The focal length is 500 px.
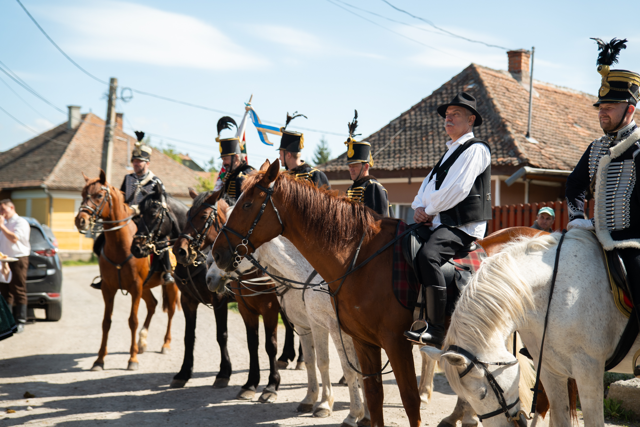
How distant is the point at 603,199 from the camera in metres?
3.22

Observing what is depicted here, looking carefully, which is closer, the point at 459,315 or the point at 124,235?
the point at 459,315

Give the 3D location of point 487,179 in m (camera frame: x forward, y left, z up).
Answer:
(3.69, -1.24, 0.25)

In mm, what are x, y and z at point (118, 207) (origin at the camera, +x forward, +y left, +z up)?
(7941, 3221, 100)

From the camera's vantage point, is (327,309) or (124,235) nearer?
(327,309)

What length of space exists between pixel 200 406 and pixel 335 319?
2181 mm

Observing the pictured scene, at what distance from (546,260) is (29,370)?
733cm

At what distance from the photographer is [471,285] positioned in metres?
2.93

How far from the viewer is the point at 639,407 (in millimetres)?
4828

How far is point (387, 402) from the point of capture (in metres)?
5.82

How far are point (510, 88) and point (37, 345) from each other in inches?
620

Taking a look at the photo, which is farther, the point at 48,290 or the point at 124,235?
the point at 48,290

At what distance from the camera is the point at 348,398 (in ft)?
19.8

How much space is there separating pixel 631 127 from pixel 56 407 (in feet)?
20.4

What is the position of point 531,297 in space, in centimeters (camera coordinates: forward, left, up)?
(300, -127, -51)

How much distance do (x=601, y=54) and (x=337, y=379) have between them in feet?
16.9

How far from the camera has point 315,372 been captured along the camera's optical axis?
5.70 m

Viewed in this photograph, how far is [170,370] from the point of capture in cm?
740

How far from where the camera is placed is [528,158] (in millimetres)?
12727

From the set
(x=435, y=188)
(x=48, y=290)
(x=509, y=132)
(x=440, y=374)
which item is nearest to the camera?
(x=435, y=188)

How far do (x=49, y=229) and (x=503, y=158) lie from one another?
11.7 meters

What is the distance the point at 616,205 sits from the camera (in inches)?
124

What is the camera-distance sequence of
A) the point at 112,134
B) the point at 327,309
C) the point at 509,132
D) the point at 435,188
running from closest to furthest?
the point at 435,188 < the point at 327,309 < the point at 509,132 < the point at 112,134
